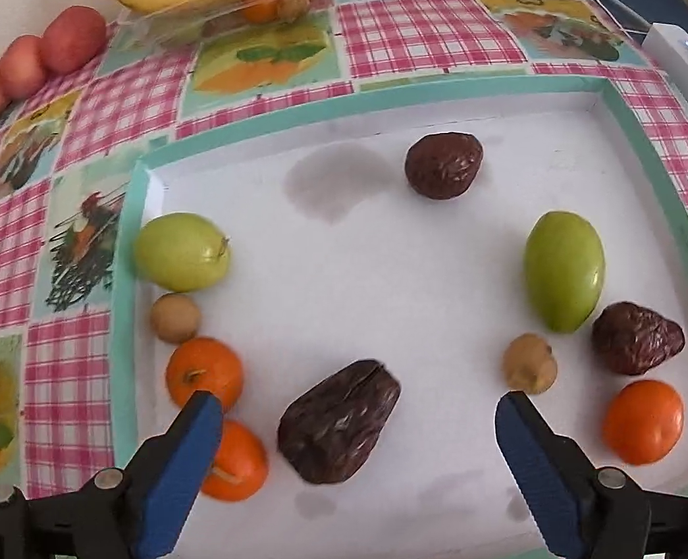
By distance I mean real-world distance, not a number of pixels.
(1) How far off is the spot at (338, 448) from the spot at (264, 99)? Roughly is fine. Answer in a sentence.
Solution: The vector from the spot at (264, 99) to the spot at (338, 448) has a length of 217 mm.
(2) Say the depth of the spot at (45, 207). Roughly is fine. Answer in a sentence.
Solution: The distance from the camera to the spot at (45, 207) is 256 mm.
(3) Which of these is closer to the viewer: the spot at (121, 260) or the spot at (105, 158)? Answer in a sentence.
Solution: Measured from the camera, the closer of the spot at (121, 260) and the spot at (105, 158) is the spot at (121, 260).
